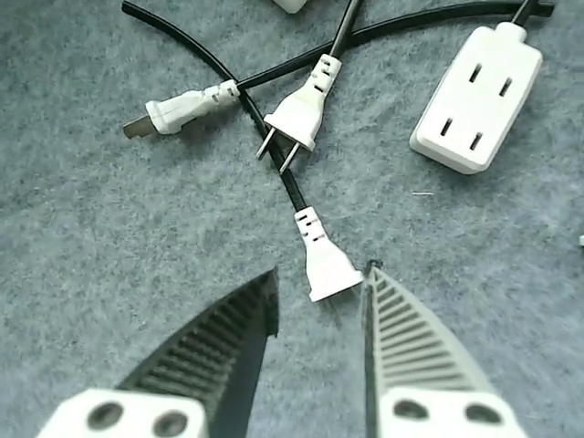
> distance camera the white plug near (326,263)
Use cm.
17.4 cm.
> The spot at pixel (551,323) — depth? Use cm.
16.6 cm.
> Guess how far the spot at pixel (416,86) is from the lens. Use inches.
6.9 in.
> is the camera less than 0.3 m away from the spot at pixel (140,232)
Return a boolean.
True
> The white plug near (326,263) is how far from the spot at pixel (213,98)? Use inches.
3.4 in.
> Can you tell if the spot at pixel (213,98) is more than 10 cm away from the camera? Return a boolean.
True
